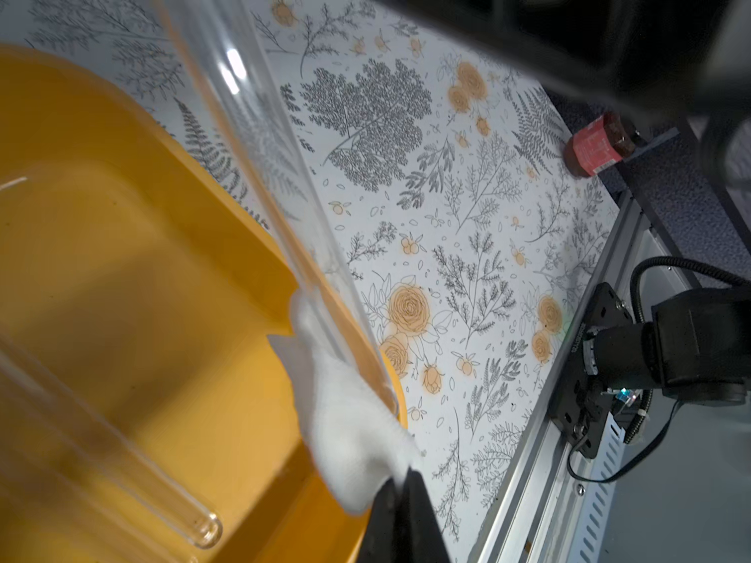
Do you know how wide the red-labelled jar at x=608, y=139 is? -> approx. 5.5 cm
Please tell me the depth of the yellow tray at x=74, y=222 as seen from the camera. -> approx. 17.4 cm
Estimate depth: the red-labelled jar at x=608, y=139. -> approx. 40.6 cm
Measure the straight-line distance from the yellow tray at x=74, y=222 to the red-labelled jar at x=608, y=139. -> approx. 50.4 cm
